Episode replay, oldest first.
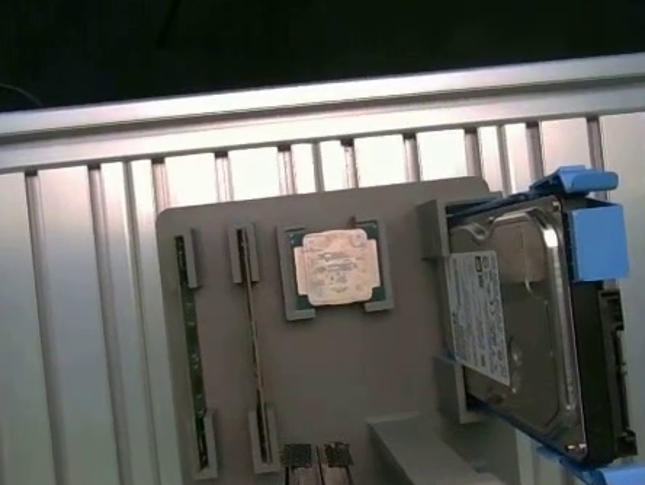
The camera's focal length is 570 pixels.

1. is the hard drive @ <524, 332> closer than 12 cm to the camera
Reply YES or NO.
NO
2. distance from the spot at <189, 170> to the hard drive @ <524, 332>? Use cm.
about 21.7 cm
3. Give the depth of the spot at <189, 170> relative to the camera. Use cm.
about 35.5 cm
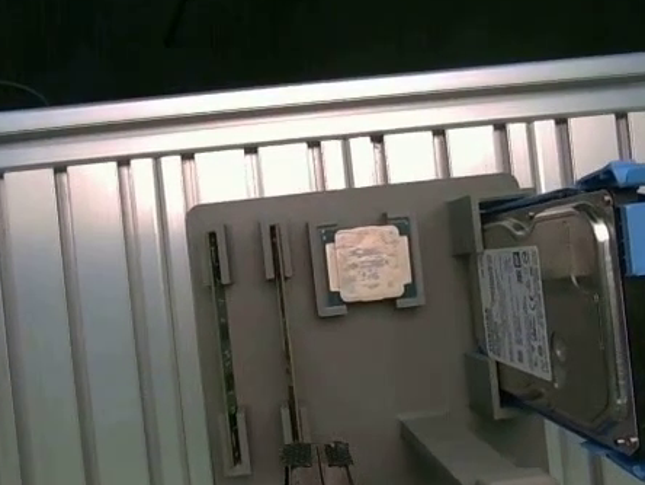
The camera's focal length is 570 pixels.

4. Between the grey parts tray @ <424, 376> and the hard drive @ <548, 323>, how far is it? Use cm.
about 11.0 cm
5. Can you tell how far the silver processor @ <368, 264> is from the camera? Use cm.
about 34.0 cm
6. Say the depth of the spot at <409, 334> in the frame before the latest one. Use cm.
about 35.4 cm
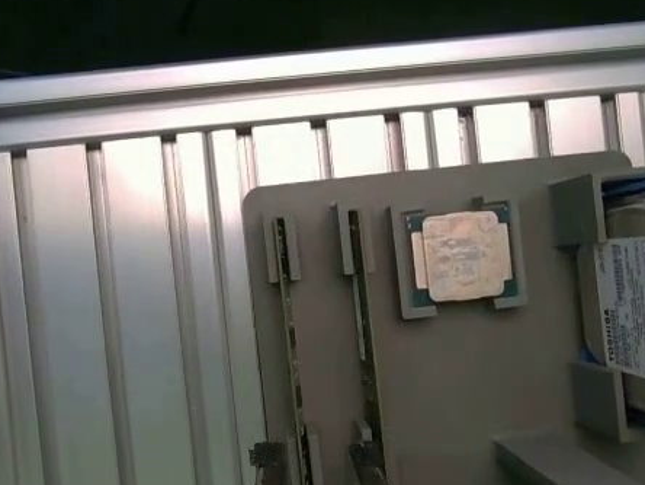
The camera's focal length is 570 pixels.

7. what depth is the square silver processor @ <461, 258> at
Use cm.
about 28.9 cm
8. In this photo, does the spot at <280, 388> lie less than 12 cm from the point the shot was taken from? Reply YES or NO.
NO
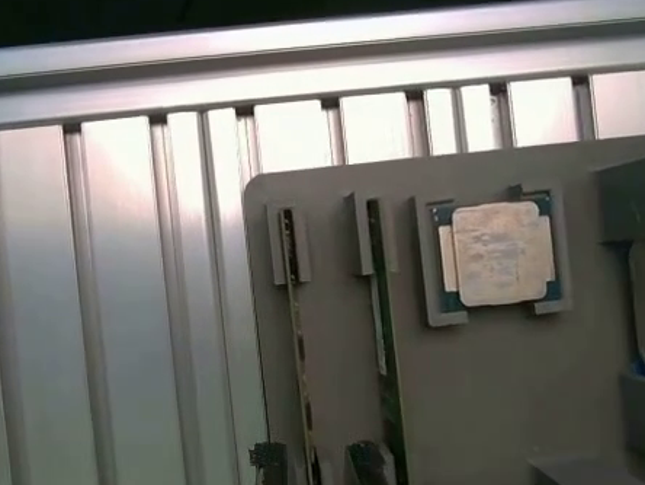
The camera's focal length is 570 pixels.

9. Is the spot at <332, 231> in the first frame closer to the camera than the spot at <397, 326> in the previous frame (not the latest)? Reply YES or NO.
NO
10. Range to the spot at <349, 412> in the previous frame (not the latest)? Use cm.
about 29.2 cm
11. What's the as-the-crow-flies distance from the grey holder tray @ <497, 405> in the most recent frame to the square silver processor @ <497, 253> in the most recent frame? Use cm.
about 6.9 cm
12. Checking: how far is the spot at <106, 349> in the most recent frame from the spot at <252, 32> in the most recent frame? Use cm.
about 16.0 cm
